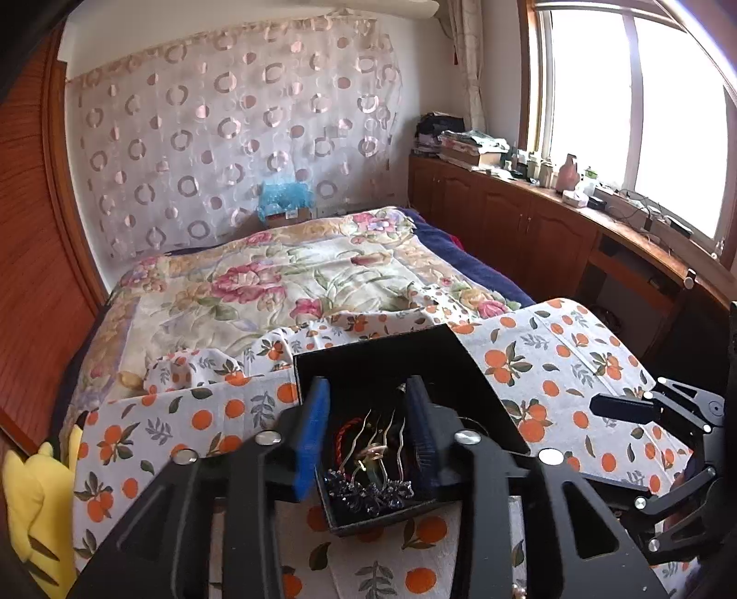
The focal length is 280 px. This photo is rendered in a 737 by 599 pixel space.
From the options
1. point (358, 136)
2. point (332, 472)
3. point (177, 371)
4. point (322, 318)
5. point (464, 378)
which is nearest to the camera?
point (332, 472)

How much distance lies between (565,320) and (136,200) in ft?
7.079

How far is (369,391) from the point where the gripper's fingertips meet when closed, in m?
0.107

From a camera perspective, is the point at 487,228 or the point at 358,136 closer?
the point at 487,228

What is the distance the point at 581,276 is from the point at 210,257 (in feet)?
5.418

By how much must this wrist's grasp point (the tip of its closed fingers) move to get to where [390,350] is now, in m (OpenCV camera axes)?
(0.018, -0.006, 0.092)

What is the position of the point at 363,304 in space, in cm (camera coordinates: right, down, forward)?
(-1.4, -2.7, 80.8)

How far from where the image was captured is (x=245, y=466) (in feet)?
0.210

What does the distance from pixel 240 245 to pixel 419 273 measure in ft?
2.549

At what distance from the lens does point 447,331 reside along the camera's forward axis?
22.5 centimetres

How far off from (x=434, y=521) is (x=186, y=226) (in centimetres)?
202.6

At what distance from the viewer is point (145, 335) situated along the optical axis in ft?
2.185

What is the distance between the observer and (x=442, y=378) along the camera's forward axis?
232mm

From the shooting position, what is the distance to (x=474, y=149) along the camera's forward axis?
1.360 meters

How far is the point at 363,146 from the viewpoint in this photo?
174.2 centimetres

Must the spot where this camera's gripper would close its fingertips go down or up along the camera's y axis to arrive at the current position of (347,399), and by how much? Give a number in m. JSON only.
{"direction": "down", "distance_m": 0.037}

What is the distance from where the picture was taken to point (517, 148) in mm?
1436

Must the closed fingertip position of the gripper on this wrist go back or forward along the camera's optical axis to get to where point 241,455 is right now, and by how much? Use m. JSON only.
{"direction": "back", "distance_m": 0.062}

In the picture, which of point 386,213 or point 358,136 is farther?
point 358,136

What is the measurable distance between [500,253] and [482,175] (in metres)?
0.462

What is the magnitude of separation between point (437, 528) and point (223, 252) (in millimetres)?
1246

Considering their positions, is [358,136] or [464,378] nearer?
[464,378]

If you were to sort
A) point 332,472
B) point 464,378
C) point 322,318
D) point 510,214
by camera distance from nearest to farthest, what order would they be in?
point 332,472, point 464,378, point 322,318, point 510,214

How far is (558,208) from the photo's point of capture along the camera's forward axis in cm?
102.7

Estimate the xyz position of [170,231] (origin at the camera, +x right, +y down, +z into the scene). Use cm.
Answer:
(-133.0, -55.7, 151.6)

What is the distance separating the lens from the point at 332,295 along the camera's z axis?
2.787ft

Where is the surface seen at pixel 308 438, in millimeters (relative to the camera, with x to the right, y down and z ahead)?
(-19, 39, 82)
